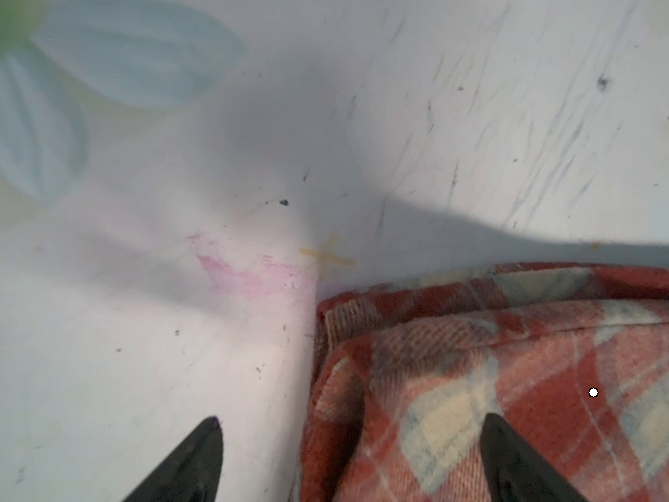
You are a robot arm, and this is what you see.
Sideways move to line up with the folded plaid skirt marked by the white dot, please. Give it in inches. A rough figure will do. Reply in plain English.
For the folded plaid skirt marked by the white dot: 4 in to the right.
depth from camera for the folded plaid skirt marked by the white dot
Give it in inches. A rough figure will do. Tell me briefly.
6 in from the camera.
